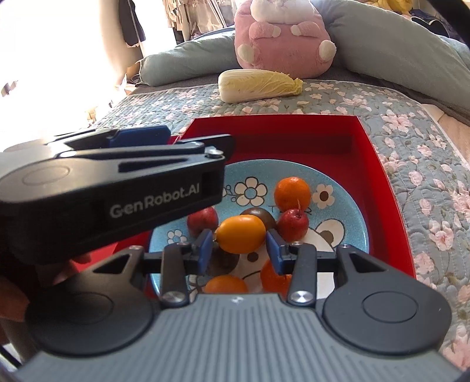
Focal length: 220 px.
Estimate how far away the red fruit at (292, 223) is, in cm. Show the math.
Physical size ≈ 3.0 cm
Endpoints: (282, 213), (304, 236)
Size in the image = √((304 − 282)² + (236 − 213)²) = 32 px
Distance from the camera = focal length × physical size / size in the image = 220 × 3.0 / 32 = 20.6 cm
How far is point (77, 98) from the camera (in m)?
1.311
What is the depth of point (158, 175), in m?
0.066
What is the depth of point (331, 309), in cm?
4.8
